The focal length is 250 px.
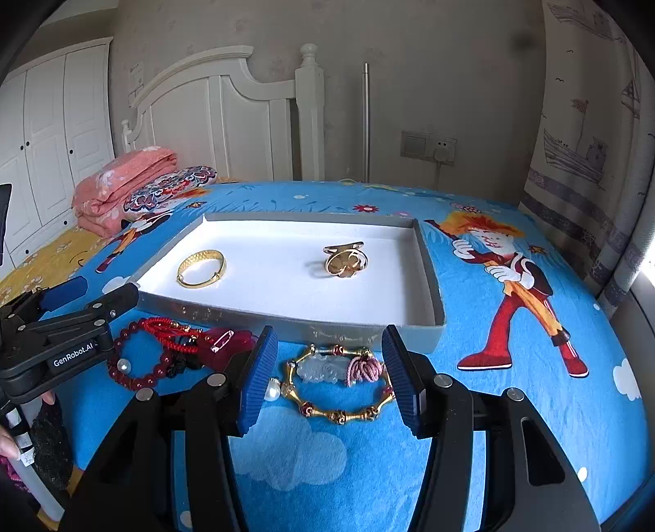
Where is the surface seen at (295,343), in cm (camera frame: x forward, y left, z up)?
(18.7, 2.6, -5.5)

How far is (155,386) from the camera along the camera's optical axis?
14.7 cm

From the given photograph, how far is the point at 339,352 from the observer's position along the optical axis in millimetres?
171

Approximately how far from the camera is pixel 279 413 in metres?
0.142

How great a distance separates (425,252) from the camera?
0.235 metres

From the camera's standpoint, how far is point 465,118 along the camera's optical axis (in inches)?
23.03

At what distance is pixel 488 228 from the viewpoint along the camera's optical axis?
1.158 feet

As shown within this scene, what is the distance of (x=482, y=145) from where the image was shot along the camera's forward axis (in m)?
0.606

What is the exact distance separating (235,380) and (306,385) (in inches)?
3.68

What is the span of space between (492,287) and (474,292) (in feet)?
0.097

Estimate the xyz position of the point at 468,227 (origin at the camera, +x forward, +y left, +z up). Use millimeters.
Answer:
(345, -215, 67)

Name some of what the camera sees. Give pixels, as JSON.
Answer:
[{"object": "gold bamboo bangle", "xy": [340, 387]}]

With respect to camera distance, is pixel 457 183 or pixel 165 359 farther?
pixel 457 183

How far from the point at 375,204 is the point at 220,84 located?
2.975 ft

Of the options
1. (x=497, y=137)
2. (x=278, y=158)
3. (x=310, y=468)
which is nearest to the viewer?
(x=310, y=468)

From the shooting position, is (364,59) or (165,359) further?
(364,59)

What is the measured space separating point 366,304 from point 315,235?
0.129 m

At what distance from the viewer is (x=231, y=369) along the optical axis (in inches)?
3.23
